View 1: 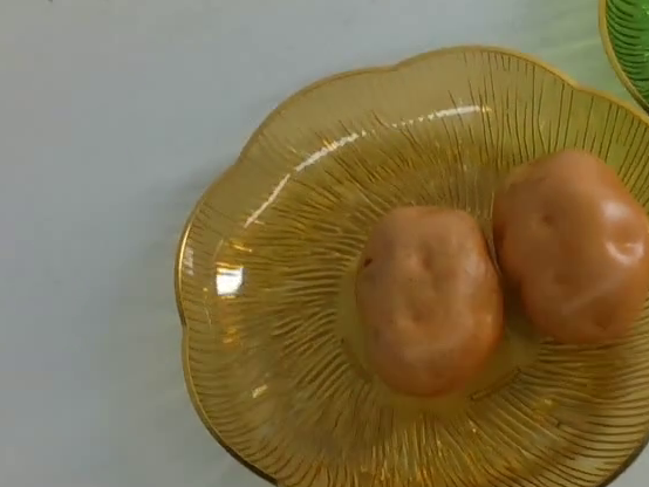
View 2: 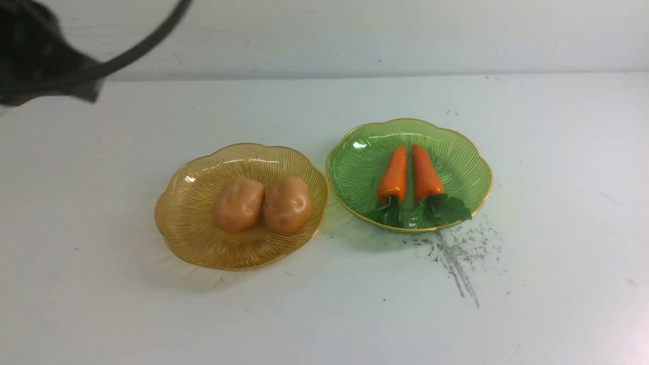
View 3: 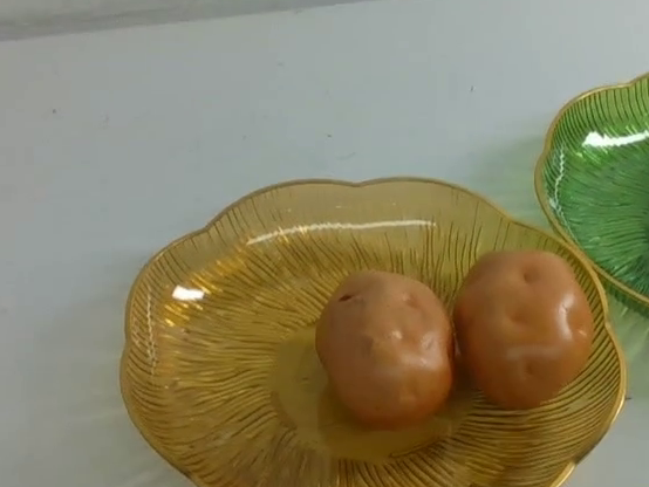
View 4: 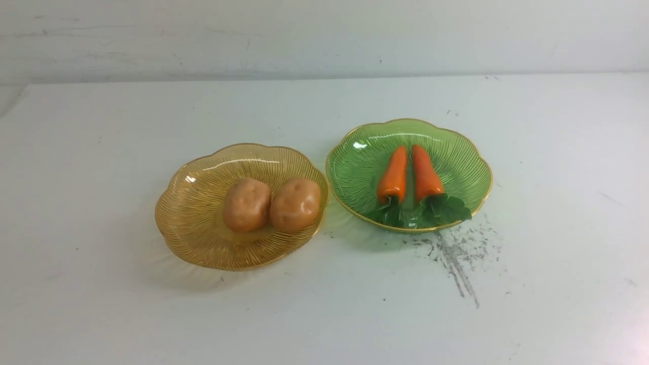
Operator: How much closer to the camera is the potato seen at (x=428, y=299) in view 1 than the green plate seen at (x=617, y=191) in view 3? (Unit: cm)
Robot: 20.0 cm
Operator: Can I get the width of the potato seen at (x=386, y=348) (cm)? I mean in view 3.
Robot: 6.4 cm
